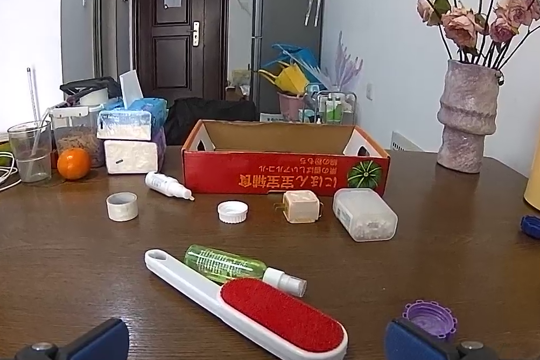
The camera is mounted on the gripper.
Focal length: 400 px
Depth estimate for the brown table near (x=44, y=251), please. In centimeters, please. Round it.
47 centimeters
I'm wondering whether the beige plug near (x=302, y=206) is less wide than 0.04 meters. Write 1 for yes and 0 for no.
0
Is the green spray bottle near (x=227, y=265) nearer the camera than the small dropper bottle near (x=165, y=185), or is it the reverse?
the green spray bottle
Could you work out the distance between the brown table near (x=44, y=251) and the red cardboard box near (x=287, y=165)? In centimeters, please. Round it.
38 centimeters
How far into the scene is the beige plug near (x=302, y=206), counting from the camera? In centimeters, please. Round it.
55 centimeters
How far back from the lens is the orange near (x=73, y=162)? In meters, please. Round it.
0.68 meters
